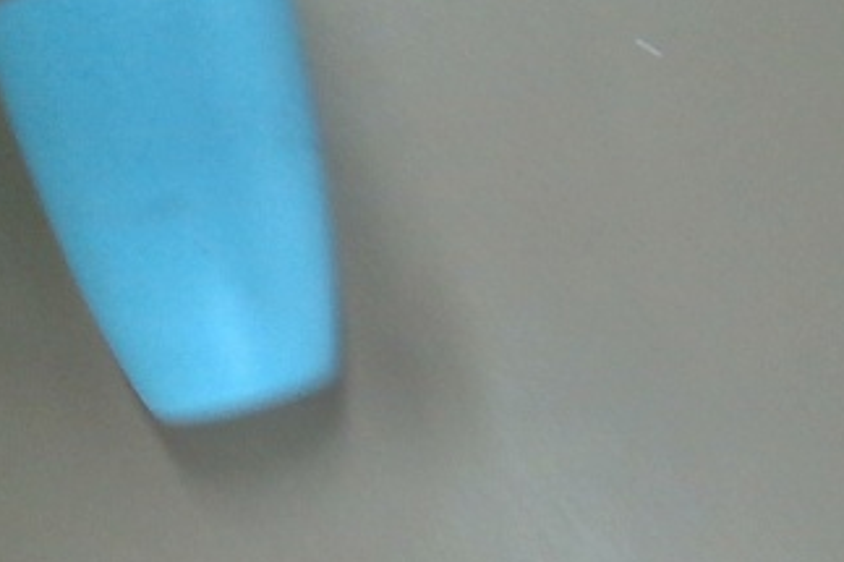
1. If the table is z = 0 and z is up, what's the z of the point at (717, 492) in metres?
0.000 m
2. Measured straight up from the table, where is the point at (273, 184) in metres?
0.047 m
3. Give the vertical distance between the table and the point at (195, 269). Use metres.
0.052 m
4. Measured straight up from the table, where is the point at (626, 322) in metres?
0.000 m
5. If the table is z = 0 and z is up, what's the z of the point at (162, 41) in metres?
0.066 m
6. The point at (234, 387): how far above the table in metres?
0.040 m
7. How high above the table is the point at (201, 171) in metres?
0.058 m
